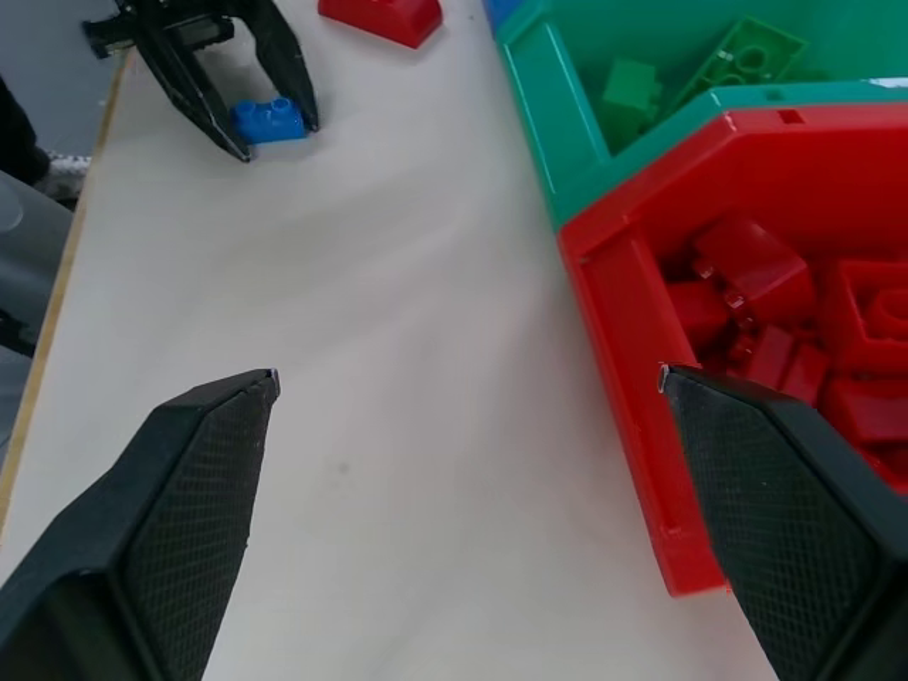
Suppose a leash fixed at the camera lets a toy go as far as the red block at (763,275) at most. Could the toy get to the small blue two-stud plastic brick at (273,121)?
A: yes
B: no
B
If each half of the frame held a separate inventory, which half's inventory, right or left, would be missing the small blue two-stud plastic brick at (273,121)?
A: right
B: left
A
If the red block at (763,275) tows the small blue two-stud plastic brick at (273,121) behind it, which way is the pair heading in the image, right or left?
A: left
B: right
B
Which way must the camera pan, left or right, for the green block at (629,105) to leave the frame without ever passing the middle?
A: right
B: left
B
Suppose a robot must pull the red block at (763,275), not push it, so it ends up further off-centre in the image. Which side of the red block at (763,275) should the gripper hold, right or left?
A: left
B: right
B
